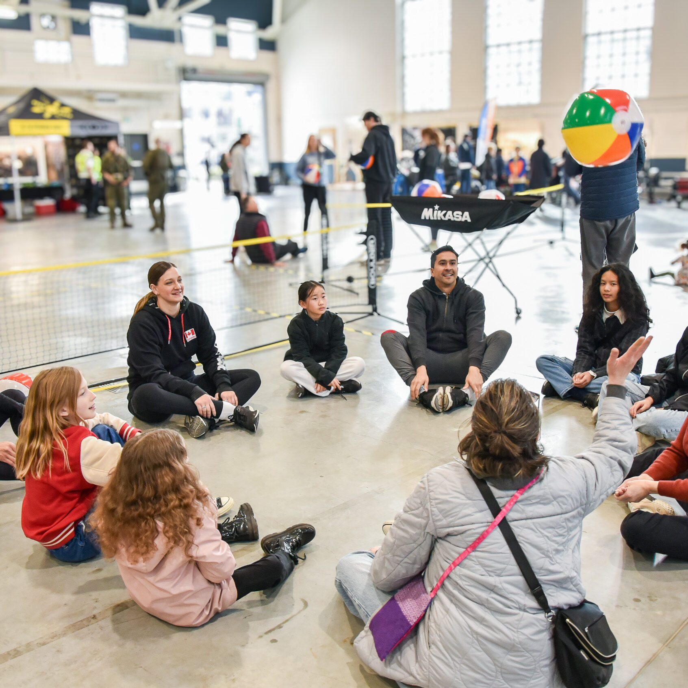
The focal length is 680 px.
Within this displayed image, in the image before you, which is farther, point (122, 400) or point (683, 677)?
point (122, 400)

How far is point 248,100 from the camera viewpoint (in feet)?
104

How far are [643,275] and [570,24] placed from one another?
1722 centimetres

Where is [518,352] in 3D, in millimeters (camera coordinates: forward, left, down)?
(5840, -1504, 70)

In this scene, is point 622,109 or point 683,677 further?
point 622,109

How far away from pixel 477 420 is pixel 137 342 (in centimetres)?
286

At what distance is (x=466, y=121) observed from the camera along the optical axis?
85.0 feet

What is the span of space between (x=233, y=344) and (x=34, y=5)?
74.0 feet

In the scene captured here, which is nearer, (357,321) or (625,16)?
(357,321)

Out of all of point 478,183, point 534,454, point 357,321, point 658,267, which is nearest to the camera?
point 534,454

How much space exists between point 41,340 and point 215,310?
190 centimetres

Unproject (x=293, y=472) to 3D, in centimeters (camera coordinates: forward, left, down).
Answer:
(381, 29, 72)

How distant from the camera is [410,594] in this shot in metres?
2.13

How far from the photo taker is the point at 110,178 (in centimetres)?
1482

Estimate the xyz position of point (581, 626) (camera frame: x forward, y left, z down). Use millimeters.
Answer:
(1959, -687, 815)

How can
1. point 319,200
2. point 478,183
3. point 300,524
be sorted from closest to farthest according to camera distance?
point 300,524 → point 319,200 → point 478,183

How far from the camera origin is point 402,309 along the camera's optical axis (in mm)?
7434

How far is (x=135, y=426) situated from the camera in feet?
14.9

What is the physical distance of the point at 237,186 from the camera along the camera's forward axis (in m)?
12.4

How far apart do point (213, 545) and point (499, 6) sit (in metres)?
26.0

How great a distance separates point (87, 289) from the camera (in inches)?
362

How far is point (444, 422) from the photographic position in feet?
14.6

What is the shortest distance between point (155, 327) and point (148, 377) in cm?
32
